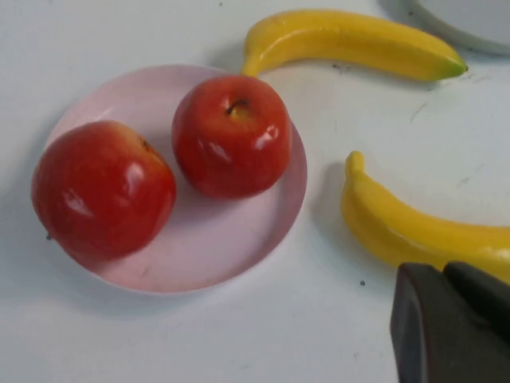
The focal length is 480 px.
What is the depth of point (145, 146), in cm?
27.9
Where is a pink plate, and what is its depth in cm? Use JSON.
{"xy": [211, 241], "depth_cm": 32.8}
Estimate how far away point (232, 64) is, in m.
0.405
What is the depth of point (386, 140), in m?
0.370
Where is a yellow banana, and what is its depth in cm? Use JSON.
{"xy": [383, 44], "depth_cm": 38.8}
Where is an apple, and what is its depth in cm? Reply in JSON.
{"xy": [233, 125], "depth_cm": 28.3}
